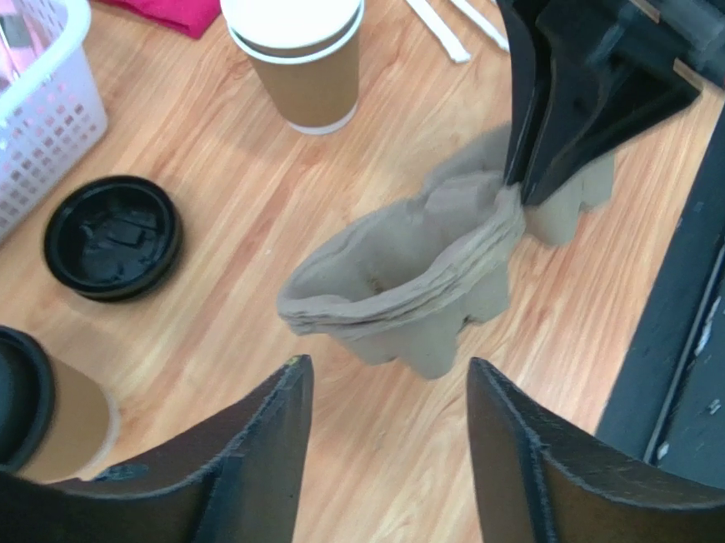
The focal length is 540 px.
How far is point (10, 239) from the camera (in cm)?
40.5
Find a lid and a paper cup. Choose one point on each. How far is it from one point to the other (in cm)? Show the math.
Lid: pixel (112, 236), depth ≈ 37.9 cm
Paper cup: pixel (307, 73), depth ≈ 34.3 cm
Offset in the image plane ≈ 17.4 cm
Depth offset = 37.9 - 34.3 = 3.6 cm
Distance = √(offset in the image plane² + depth offset²) = √(17.4² + 3.6²) = 17.8 cm
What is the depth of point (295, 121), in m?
0.406
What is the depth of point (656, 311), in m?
0.362
